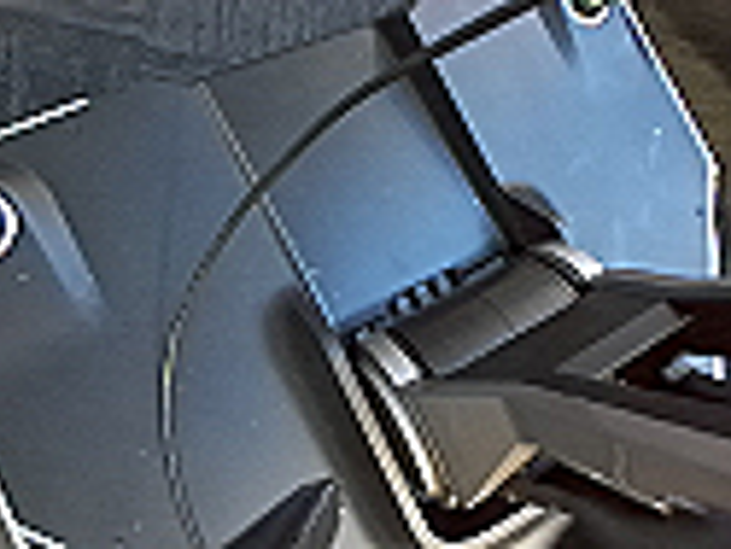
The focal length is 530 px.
Give me the range from the camera to point (x=131, y=283).
a) 38 cm
b) 18 cm
c) 9 cm
a)

Give me the range from the camera to point (x=38, y=37).
a) 39 cm
b) 62 cm
b)

Give me the range from the camera to point (x=108, y=166).
a) 39 cm
b) 58 cm
a)

Give me the range from the camera to point (x=669, y=259).
a) 72 cm
b) 48 cm
b)

Give me the range from the camera to point (x=230, y=464).
a) 145 cm
b) 37 cm
c) 73 cm
d) 287 cm
b)

Give me the range from the camera to point (x=616, y=108).
a) 108 cm
b) 50 cm
b)

Estimate how far from the lens point (x=236, y=446) is.
a) 37 cm
b) 56 cm
a)

Estimate the real-world distance between point (x=108, y=166) and point (x=669, y=259).
a) 29 cm
b) 49 cm
b)

